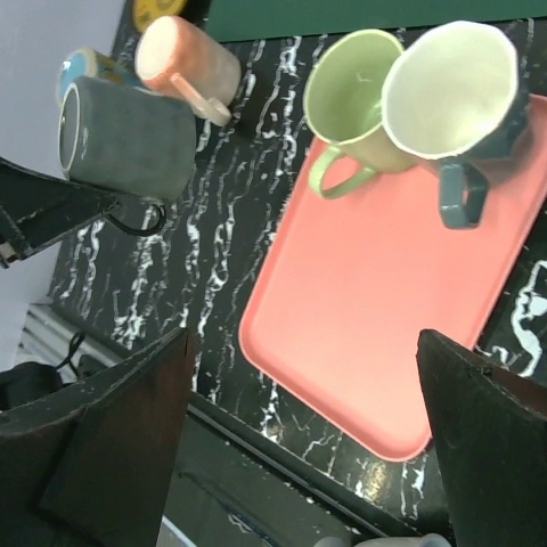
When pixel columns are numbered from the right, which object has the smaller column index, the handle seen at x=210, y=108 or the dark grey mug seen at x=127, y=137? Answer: The handle.
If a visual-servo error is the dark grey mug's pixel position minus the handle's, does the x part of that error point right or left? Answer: Left.
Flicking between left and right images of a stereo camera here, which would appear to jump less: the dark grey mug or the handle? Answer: The handle.
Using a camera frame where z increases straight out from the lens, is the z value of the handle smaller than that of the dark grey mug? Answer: No.
